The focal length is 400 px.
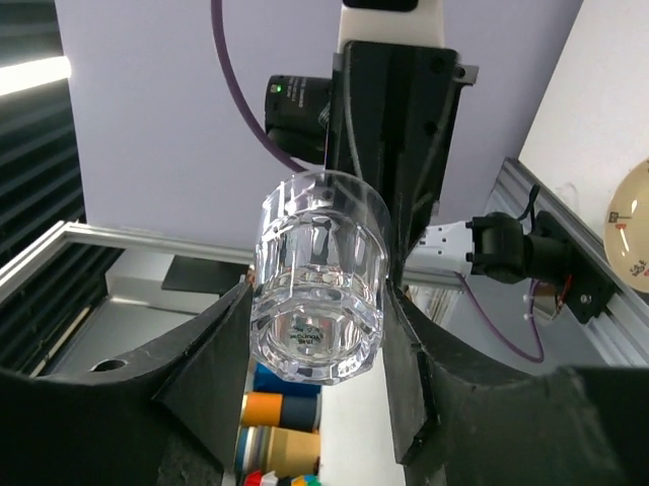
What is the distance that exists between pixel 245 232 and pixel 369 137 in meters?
0.713

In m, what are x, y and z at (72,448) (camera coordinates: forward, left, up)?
(0.048, 0.031, -0.025)

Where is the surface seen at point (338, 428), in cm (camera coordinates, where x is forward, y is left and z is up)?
(242.9, -3.5, -115.1)

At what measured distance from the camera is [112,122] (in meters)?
0.763

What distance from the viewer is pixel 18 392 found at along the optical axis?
1.55 inches

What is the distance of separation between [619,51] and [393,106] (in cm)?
51.8

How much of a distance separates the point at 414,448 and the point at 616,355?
50.4 centimetres

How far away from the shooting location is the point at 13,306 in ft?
8.420

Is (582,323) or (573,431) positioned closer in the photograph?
(573,431)

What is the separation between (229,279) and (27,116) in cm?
248.1

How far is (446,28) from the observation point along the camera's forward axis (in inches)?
26.70

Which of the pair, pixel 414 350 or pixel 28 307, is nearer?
pixel 414 350

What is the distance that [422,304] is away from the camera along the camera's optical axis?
4.024 ft

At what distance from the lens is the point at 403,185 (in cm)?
18.8

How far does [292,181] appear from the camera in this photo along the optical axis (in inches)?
6.88

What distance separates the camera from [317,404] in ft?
8.668

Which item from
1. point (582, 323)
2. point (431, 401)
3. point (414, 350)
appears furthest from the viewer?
point (582, 323)

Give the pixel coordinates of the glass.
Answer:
[319, 294]
